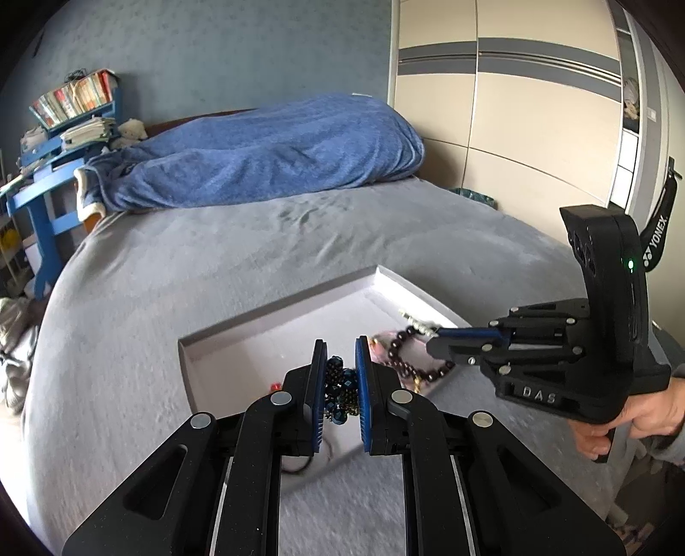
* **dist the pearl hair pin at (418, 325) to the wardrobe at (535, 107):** 1384 mm.
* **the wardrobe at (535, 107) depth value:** 831 mm.
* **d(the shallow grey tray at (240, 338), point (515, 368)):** 279 mm.
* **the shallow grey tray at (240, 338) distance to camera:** 292 mm.
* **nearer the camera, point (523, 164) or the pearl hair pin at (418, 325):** The pearl hair pin at (418, 325).
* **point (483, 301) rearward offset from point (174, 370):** 131 mm.
